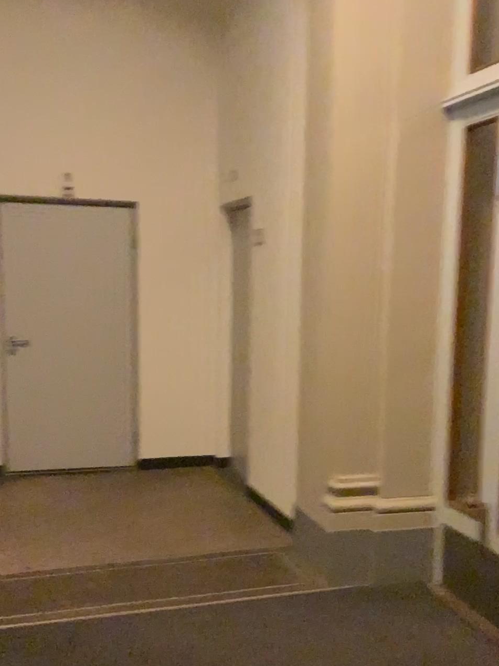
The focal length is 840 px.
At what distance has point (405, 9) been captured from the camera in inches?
155

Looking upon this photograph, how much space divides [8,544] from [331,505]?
1.85 metres

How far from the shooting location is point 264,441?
4.96 metres

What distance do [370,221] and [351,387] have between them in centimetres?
79

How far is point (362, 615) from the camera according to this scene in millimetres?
3605

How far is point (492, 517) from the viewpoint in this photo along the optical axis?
148 inches

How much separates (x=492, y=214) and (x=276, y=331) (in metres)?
1.34

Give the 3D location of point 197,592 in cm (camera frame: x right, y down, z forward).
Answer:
(-24, 121, 386)

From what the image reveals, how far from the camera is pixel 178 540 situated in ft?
15.3

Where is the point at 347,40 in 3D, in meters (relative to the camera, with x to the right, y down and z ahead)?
(0.44, -1.32, 3.89)

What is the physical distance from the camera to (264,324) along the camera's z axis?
16.3 feet

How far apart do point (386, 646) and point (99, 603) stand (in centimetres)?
128

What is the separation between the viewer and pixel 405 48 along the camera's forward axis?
13.0 feet

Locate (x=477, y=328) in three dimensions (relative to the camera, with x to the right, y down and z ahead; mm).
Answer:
(1109, -24, 4074)

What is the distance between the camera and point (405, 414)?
409 centimetres

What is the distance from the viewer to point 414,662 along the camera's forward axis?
314 centimetres
